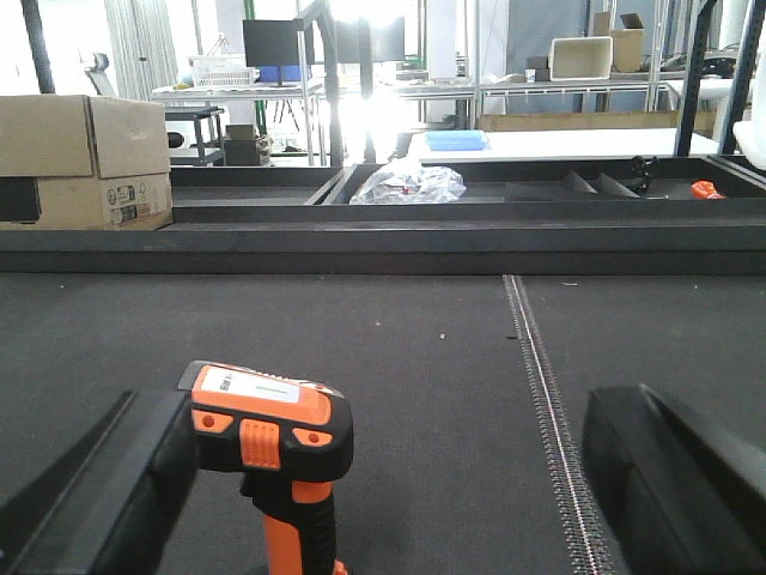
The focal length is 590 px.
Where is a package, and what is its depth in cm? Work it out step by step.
Location: (402, 180)
Edge pixels: (365, 182), (462, 180)
Size in pixels = sqrt((462 - 365)^2 + (182 - 180)^2) = 97 px
Actual size: about 28.4 cm
Distance from the camera = focal length * actual size / size in pixels = 590 * 28.4 / 97 = 172.7 cm
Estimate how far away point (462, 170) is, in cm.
197.1
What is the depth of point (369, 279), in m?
0.95
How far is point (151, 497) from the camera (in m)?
0.09
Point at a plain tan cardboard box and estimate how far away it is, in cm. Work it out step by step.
Location: (93, 152)
Edge pixels: (85, 96), (85, 228)
Size in pixels = 228 - 96 = 132 px
Actual size: about 21.7 cm
Distance from the camera = focal length * actual size / size in pixels = 590 * 21.7 / 132 = 97.0 cm
